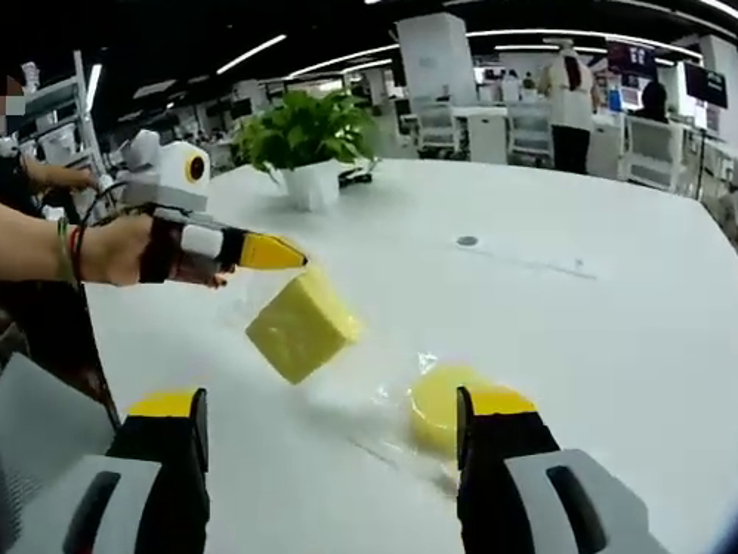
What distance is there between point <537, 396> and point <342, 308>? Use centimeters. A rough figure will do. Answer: About 22 centimeters.
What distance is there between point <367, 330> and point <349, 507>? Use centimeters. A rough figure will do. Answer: About 23 centimeters.
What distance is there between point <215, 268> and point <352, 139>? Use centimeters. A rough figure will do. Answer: About 63 centimeters.
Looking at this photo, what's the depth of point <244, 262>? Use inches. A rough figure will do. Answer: About 9 inches.
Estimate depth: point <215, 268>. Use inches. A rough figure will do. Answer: About 10 inches.
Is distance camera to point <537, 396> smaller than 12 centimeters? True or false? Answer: False.
